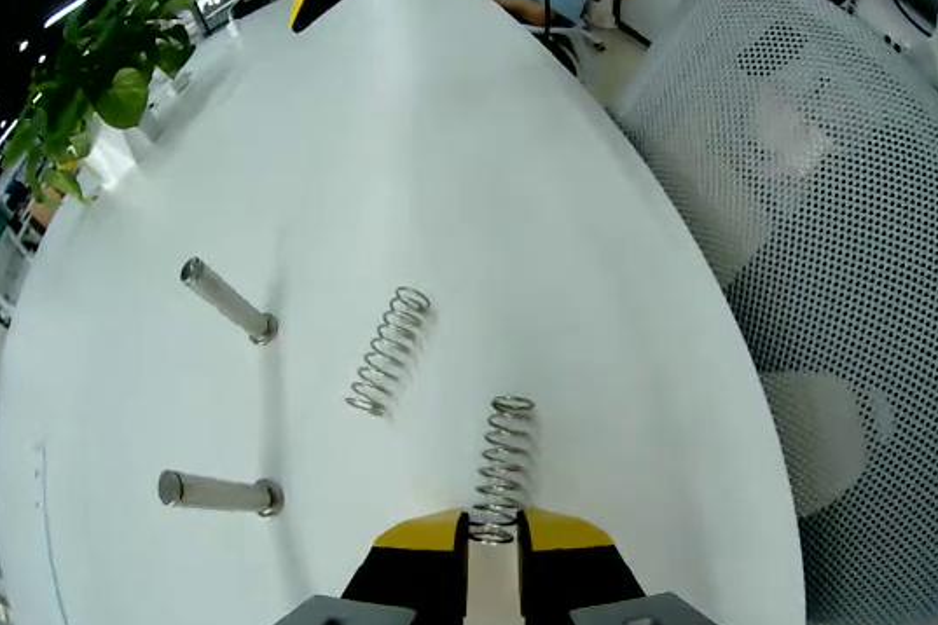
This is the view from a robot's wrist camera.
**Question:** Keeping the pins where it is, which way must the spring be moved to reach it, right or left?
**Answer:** Left.

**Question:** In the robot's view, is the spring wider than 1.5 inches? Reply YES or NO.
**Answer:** NO.

